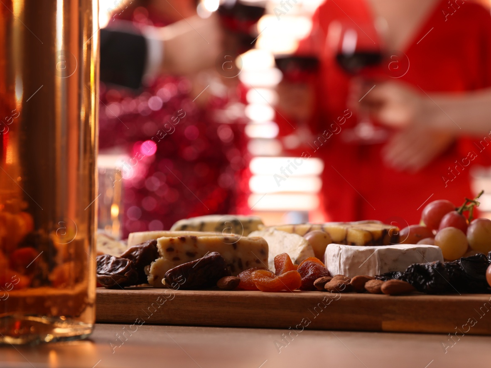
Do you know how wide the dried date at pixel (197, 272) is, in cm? 2.0 centimetres
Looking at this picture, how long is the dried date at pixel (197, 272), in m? 0.044 metres
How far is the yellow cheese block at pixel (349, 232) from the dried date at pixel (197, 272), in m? 0.142 metres
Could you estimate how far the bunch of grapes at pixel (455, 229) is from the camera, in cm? 72.5 centimetres
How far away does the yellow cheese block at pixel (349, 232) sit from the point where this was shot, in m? 0.758 metres
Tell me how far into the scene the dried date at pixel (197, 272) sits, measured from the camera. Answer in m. 0.667 metres
